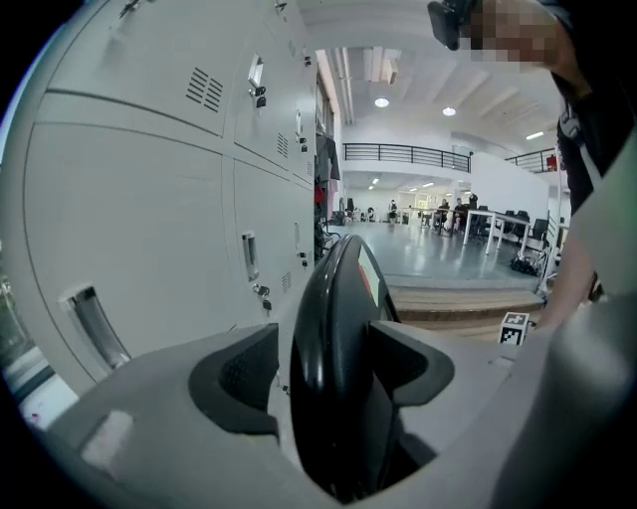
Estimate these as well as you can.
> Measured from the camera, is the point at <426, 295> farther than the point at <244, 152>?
Yes.
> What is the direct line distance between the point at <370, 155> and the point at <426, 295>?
6.647 m.
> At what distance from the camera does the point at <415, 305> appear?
0.943 m.
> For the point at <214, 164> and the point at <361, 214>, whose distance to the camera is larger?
The point at <361, 214>.
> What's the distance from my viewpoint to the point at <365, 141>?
5.659 m.
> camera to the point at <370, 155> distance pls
5.755 m.
